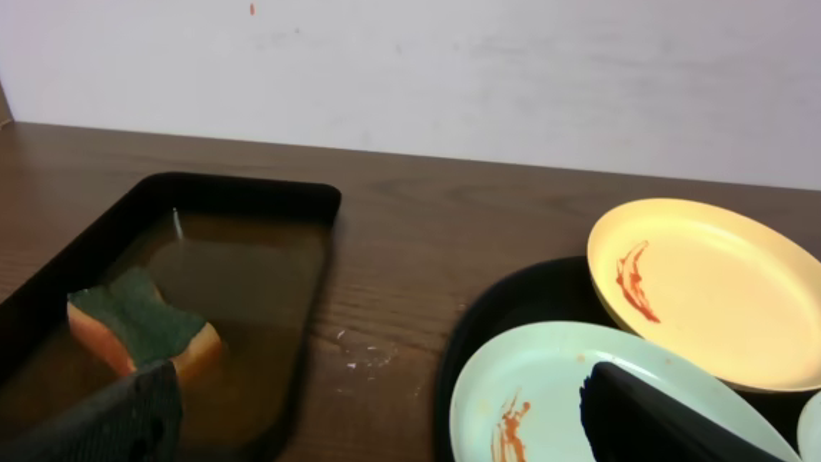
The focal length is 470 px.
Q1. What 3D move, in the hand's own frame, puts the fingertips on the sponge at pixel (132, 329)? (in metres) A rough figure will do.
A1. left 0.16 metres, down 0.11 metres, forward 0.16 metres

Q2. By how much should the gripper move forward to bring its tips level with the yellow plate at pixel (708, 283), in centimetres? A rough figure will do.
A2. ~24 centimetres

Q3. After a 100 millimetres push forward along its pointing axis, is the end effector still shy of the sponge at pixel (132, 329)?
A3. yep

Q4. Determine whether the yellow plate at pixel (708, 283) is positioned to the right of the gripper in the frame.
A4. yep

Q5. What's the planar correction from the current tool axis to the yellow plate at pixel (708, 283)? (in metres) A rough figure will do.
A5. right 0.26 metres, down 0.13 metres

